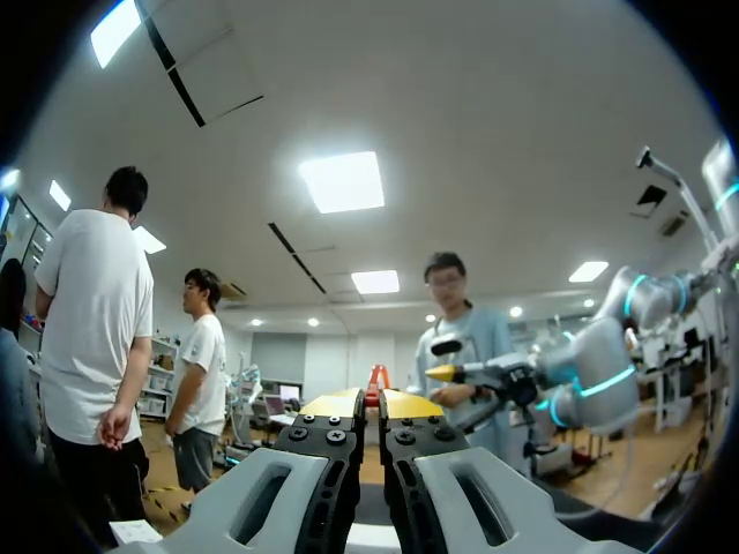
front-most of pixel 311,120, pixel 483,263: Pixel 311,120.
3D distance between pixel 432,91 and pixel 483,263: 232 centimetres.
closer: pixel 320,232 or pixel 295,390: Pixel 320,232.
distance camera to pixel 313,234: 249 centimetres.
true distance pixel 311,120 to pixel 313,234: 131 centimetres.
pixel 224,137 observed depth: 133 centimetres.
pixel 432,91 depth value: 114 centimetres.
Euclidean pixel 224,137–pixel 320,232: 138 centimetres.
